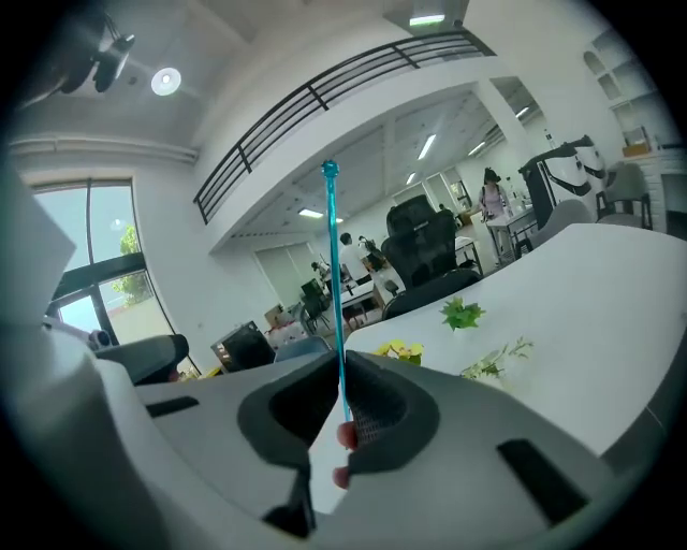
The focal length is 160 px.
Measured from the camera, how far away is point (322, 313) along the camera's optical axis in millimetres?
4128

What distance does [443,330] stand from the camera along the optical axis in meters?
0.387

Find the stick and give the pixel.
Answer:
(335, 280)

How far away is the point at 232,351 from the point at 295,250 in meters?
3.977

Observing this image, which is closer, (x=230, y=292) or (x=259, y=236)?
(x=230, y=292)

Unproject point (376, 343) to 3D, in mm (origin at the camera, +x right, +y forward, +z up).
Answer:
(107, 505, -234)

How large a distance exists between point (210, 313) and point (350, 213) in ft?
15.176

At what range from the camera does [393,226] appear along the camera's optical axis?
911 mm

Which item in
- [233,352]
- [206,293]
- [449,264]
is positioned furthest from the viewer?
[206,293]

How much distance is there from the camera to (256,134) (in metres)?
1.884

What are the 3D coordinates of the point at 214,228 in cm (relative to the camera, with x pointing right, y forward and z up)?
(-227.2, 235.0, 77.7)

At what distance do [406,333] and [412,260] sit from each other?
0.575 m

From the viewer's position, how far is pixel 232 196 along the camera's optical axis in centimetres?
209.2

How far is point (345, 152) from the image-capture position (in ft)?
7.411

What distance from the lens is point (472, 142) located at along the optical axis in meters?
3.178

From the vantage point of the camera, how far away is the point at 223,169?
2.161 m

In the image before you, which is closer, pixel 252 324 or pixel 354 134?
pixel 354 134

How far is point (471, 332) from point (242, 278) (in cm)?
365.8
